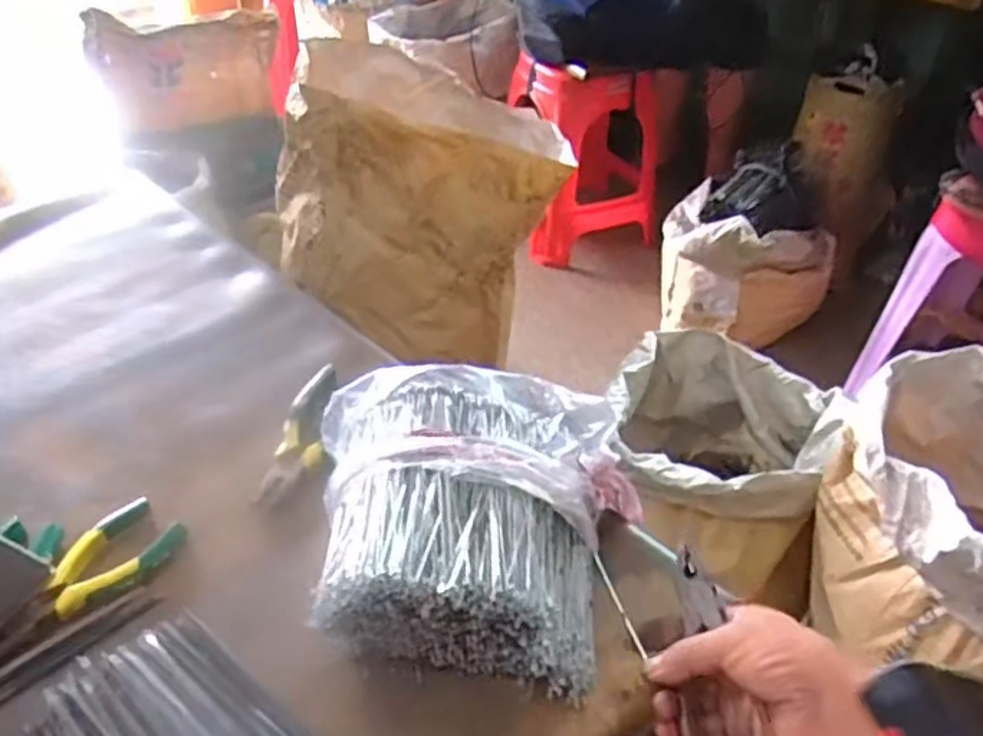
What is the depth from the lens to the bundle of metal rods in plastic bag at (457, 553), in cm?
55.4
